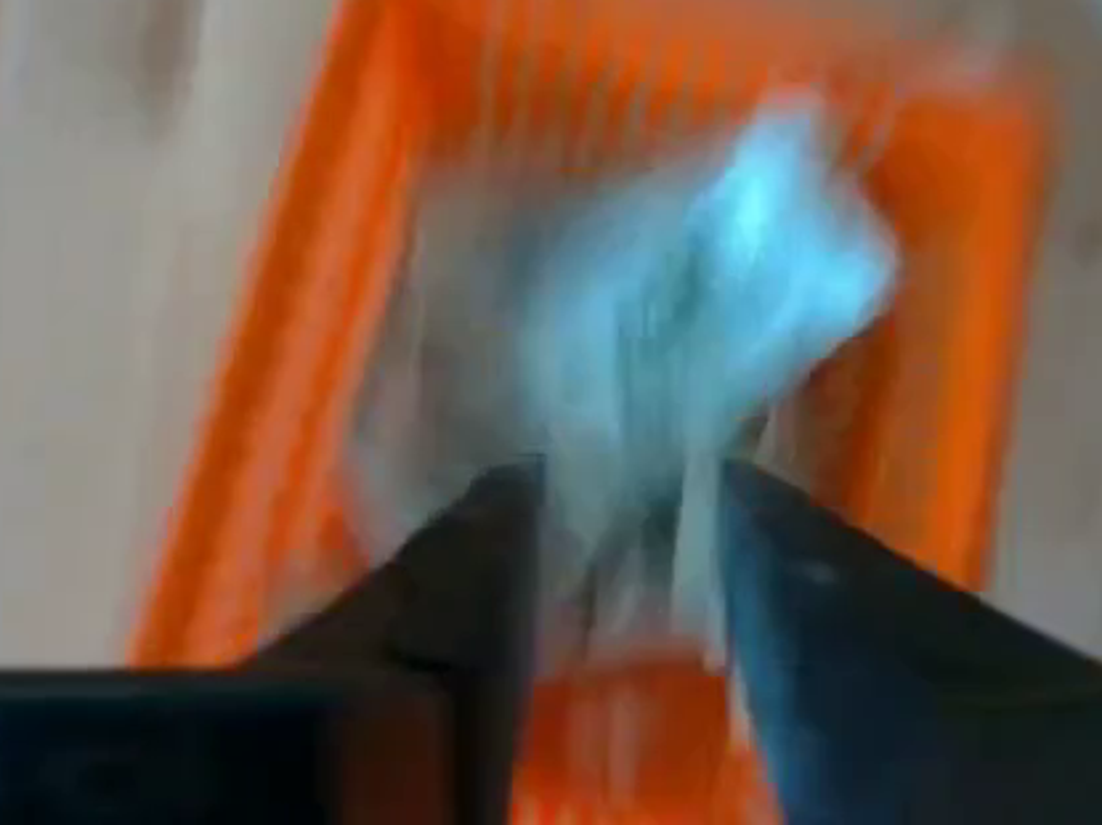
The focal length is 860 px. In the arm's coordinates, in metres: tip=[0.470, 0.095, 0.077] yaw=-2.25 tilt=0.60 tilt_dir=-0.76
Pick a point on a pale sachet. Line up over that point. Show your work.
Pale sachet: at (622, 531)
Going straight down, the gripper lands at: (602, 527)
Error right in the picture: about 0.003 m
Error up in the picture: about -0.001 m
Picture right, in the arm's axes = (cos(yaw), sin(yaw)) = (cos(-2.25), sin(-2.25)) = (-0.628, -0.778)
Picture up, in the arm's axes = (-sin(yaw), cos(yaw)) = (0.778, -0.628)
Move = error right * picture right + error up * picture up = 0.003 * (-0.628, -0.778) + (-0.001) * (0.778, -0.628) = (-0.003, -0.002) m
New position = tip + move = (0.470, 0.095) + (-0.003, -0.002) = (0.467, 0.093) m
Length of the move = sqrt((-0.003)^2 + (-0.002)^2) = 0.004 m
Lined up already (within 0.02 m)? 0.004 < 0.02, so yes
